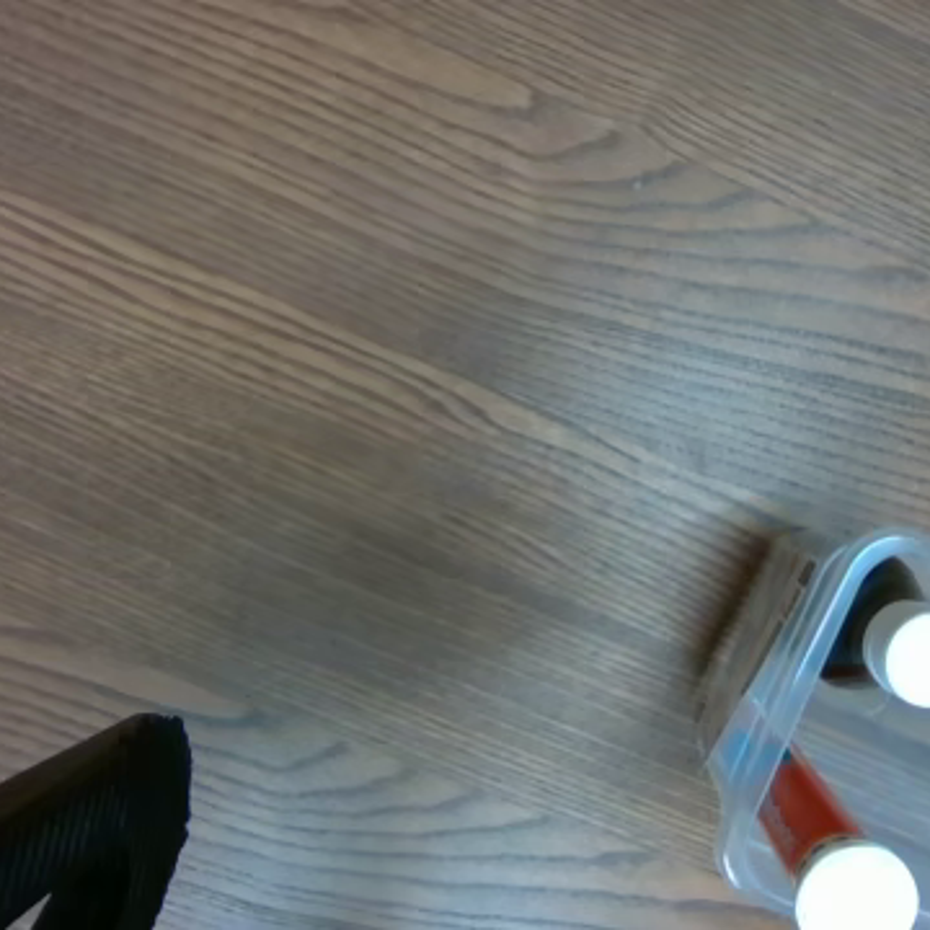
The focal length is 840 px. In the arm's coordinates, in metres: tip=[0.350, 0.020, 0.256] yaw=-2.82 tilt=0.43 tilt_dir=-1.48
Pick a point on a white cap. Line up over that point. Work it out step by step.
White cap: pixel (856, 889)
Where the gripper would land: (519, 525)
Offset right in the picture ≈ 0.090 m
Offset up in the picture ≈ -0.087 m
Picture right, in the arm's axes = (cos(yaw), sin(yaw)) = (cos(-2.82), sin(-2.82)) = (-0.949, -0.316)
Picture up, in the arm's axes = (-sin(yaw), cos(yaw)) = (0.316, -0.949)
Move = offset right * picture right + offset up * picture up = 0.090 * (-0.949, -0.316) + (-0.087) * (0.316, -0.949) = (-0.113, 0.054) m
Goal = tip + move = (0.350, 0.020) + (-0.113, 0.054) = (0.237, 0.074) m
Distance to move = sqrt((-0.113)^2 + 0.054^2) = 0.125 m
Lined up already (within 0.02 m)? 0.125 >= 0.02, so no
